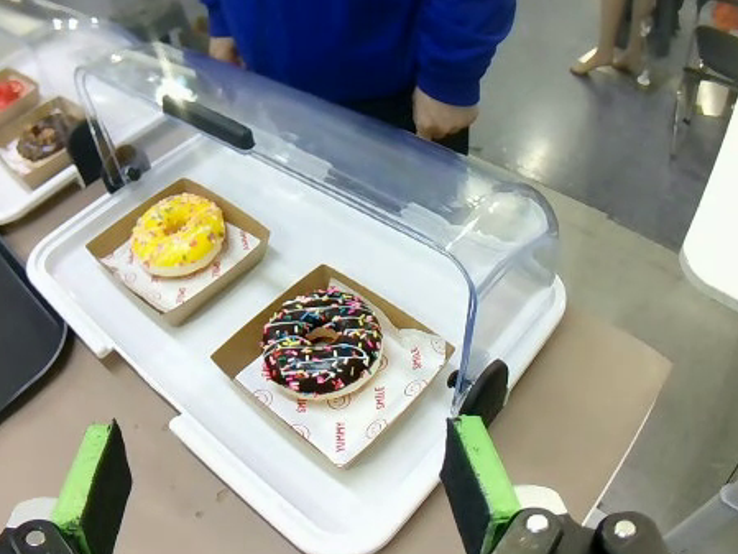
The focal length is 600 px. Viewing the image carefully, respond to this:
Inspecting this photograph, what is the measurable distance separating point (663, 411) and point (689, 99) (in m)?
1.71

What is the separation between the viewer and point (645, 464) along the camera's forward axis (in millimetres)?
1200

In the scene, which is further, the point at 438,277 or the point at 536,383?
the point at 438,277

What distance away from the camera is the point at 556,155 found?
6.939 ft

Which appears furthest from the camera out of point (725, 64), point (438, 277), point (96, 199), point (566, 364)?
point (725, 64)

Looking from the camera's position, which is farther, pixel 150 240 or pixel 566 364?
pixel 150 240

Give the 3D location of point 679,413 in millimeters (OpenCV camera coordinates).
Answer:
(748, 332, 1271)

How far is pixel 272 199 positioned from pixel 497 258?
0.34m

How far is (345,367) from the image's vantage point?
0.43 m

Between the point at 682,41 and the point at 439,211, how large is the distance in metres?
3.00

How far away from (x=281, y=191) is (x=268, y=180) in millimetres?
27

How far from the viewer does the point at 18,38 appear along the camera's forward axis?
55.8cm

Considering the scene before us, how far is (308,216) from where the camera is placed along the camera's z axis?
592 millimetres

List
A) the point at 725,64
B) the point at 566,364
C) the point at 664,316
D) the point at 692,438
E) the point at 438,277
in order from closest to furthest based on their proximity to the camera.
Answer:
the point at 566,364, the point at 438,277, the point at 692,438, the point at 664,316, the point at 725,64

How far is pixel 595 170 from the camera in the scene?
2.05 meters

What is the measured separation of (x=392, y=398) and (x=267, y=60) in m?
0.53

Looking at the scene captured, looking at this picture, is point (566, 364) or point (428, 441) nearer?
point (428, 441)

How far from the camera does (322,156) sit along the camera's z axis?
36.6 centimetres

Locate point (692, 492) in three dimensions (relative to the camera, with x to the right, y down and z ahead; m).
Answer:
(0.730, 0.485, 1.136)

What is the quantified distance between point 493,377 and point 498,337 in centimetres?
2.7

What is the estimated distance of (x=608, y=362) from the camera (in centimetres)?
46.8

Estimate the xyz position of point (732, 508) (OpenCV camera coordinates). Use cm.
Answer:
(56.5, 36.1, 75.1)

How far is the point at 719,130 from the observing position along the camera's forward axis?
217.1cm
